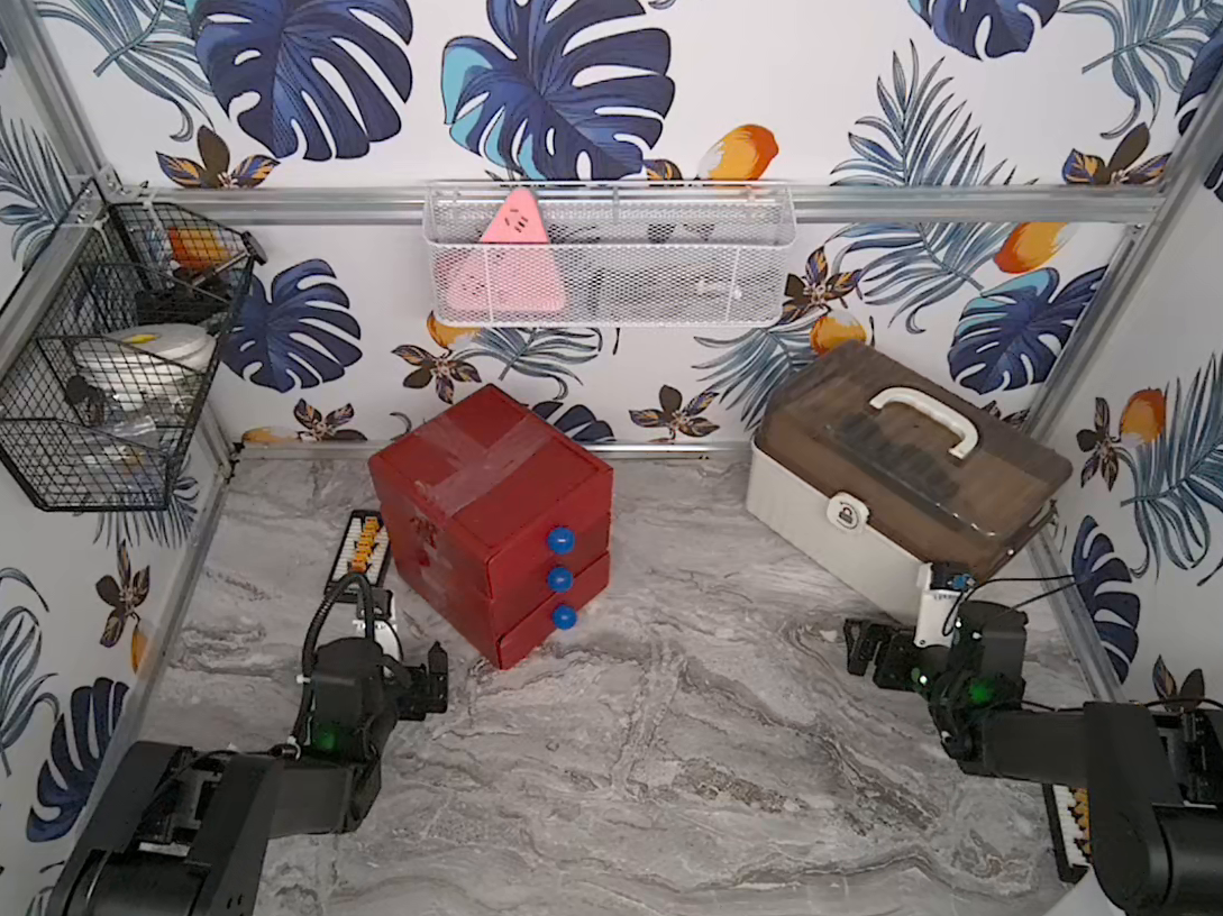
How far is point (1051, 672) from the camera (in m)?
1.010
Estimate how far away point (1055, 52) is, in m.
0.843
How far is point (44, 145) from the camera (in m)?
0.872
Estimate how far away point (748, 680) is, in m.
1.001
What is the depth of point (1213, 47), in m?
0.840
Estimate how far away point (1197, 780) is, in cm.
53.8
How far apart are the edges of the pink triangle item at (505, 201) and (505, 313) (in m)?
0.118
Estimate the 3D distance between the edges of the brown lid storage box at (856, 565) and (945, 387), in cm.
24.3
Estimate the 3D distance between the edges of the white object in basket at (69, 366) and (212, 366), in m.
0.132
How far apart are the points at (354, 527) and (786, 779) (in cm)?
63.7
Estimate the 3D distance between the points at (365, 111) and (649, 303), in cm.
36.3
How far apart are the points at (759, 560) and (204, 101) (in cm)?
83.6
